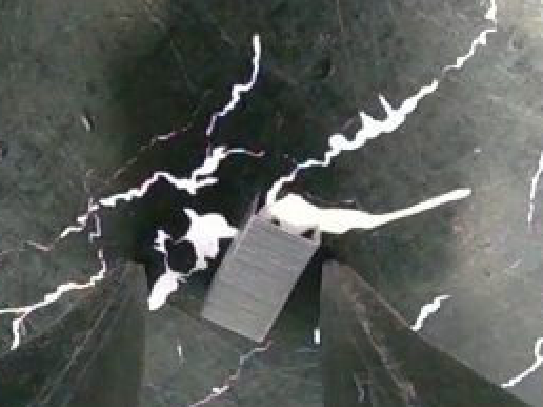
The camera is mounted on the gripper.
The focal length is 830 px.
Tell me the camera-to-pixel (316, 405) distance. approximately 16.8 centimetres
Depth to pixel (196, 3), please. approximately 13.0 centimetres
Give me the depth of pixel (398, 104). approximately 13.6 centimetres
